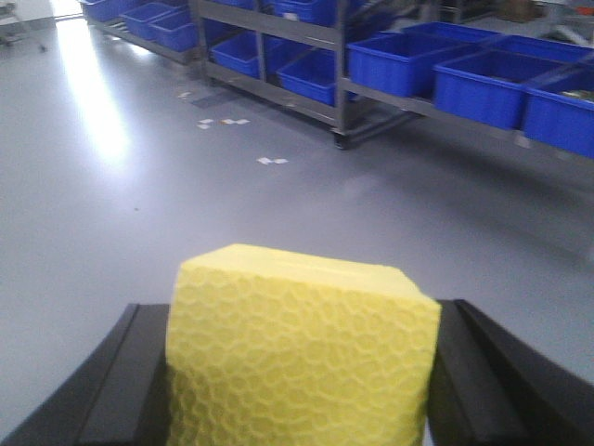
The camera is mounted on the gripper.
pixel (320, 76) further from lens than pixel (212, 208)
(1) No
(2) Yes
2
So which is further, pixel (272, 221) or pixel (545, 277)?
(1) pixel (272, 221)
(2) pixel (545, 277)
1
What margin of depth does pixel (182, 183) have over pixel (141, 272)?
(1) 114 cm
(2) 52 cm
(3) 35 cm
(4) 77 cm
2
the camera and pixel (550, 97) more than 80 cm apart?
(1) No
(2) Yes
2
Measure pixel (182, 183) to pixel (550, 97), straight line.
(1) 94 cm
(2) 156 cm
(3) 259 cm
2
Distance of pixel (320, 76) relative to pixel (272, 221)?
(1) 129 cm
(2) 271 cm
1
